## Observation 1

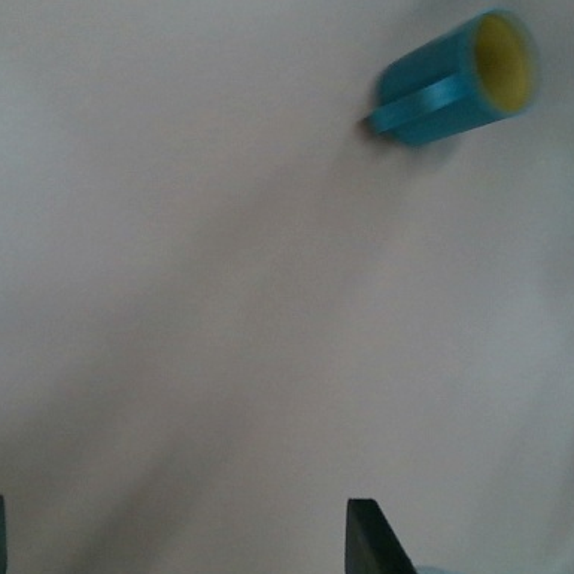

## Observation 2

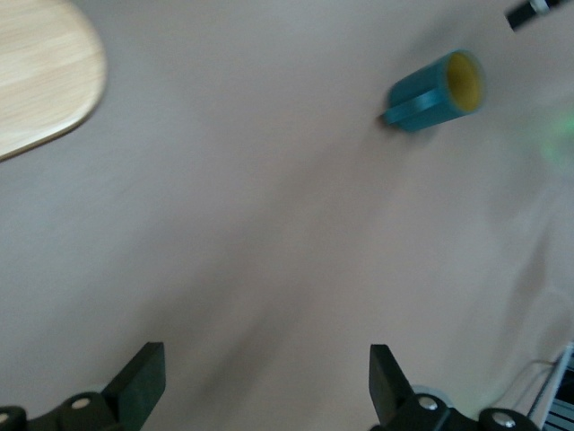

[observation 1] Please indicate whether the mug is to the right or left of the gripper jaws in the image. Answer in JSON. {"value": "right"}
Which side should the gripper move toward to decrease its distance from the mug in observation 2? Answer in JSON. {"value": "right"}
